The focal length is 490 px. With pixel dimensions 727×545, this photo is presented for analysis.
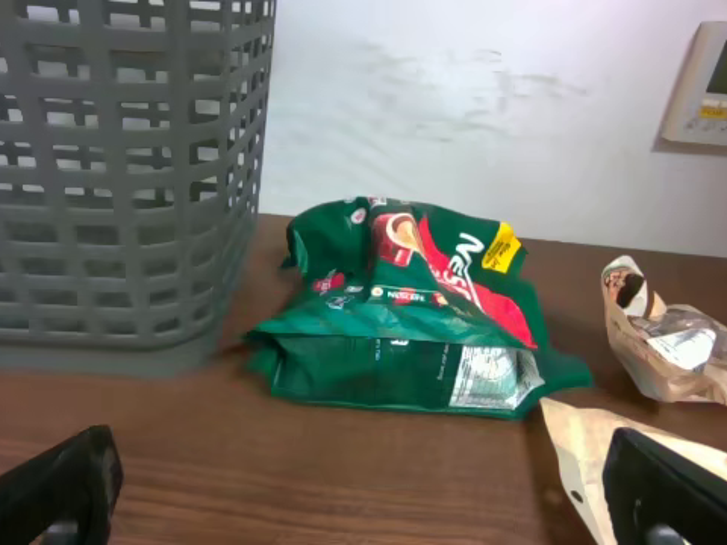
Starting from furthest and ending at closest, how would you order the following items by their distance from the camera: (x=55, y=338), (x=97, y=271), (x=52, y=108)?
1. (x=55, y=338)
2. (x=97, y=271)
3. (x=52, y=108)

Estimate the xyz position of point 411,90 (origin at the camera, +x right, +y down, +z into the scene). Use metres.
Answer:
(0.053, -0.204, 0.547)

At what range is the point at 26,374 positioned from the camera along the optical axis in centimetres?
34.1

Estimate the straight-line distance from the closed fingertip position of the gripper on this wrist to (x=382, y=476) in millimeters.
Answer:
219

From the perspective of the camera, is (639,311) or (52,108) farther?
(639,311)

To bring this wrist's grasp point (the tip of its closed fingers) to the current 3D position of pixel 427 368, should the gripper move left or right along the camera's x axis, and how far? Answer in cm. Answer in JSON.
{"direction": "right", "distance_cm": 4.1}

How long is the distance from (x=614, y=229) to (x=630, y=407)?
1.062 ft

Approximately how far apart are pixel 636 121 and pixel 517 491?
45.5 cm

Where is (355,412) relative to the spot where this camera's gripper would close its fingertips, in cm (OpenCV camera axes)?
(-0.6, 6.2, 24.4)

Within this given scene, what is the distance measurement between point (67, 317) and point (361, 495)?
213 mm

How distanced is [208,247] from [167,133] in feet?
0.272

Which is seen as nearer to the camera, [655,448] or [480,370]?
[655,448]

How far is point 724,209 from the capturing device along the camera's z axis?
60.2cm

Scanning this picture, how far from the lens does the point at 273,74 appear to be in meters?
0.545

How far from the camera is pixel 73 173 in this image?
0.252 m

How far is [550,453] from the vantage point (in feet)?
1.055

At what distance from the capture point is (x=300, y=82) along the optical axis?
1.795ft

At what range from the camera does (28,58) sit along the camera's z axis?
21.8cm

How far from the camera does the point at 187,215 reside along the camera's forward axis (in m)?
0.283

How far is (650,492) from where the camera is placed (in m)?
0.079

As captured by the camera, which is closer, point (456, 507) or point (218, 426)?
point (456, 507)

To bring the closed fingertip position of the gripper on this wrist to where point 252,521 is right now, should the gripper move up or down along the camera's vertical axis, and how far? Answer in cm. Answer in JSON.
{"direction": "down", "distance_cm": 9.9}

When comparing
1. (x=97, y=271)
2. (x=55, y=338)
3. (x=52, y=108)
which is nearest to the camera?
(x=52, y=108)

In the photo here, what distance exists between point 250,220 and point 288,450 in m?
0.216

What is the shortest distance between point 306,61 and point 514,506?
0.470m

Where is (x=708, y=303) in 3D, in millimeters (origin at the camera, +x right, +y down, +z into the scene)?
(367, 33, 519)

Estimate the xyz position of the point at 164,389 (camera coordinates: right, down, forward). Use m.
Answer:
(-0.139, 0.082, 0.341)
